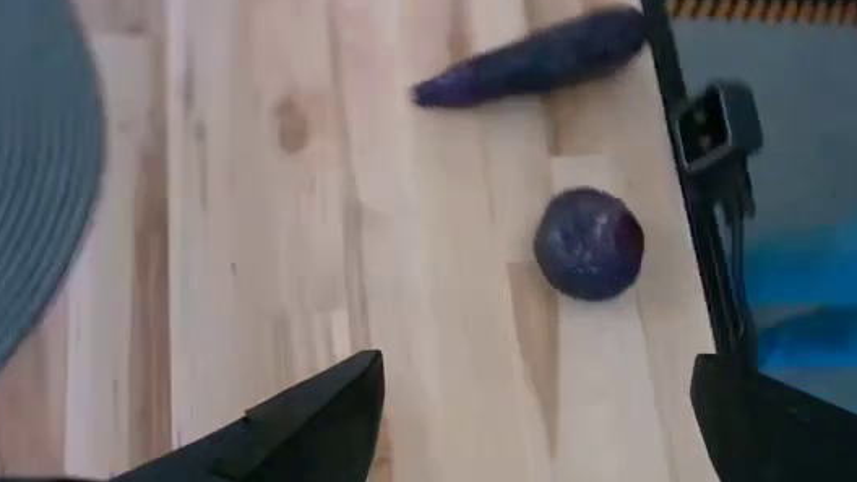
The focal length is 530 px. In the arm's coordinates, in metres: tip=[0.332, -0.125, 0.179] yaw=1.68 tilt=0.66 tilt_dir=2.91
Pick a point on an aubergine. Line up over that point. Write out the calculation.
Aubergine: at (531, 64)
Going straight down, the gripper lands at: (436, 413)
Error right in the image ≈ 0.048 m
Error up in the image ≈ 0.208 m
Image right, in the arm's axes = (cos(yaw), sin(yaw)) = (cos(1.68), sin(1.68)) = (-0.109, 0.994)
Image up, in the arm's axes = (-sin(yaw), cos(yaw)) = (-0.994, -0.109)
Move = error right × image right + error up × image up = 0.048 × (-0.109, 0.994) + 0.208 × (-0.994, -0.109) = (-0.212, 0.025) m
New position = tip + move = (0.332, -0.125) + (-0.212, 0.025) = (0.120, -0.100) m
Length of the move = √((-0.212)² + 0.025²) = 0.213 m
Lined up before moving (within 0.02 m)? 0.213 ≥ 0.02, so no
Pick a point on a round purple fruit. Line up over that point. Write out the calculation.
Round purple fruit: at (589, 244)
Going straight down, the gripper lands at: (436, 413)
Error right in the image ≈ 0.073 m
Error up in the image ≈ 0.086 m
Image right, in the arm's axes = (cos(yaw), sin(yaw)) = (cos(1.68), sin(1.68)) = (-0.109, 0.994)
Image up, in the arm's axes = (-sin(yaw), cos(yaw)) = (-0.994, -0.109)
Move = error right × image right + error up × image up = 0.073 × (-0.109, 0.994) + 0.086 × (-0.994, -0.109) = (-0.093, 0.063) m
New position = tip + move = (0.332, -0.125) + (-0.093, 0.063) = (0.239, -0.062) m
Length of the move = √((-0.093)² + 0.063²) = 0.112 m
Lined up before moving (within 0.02 m)? 0.112 ≥ 0.02, so no
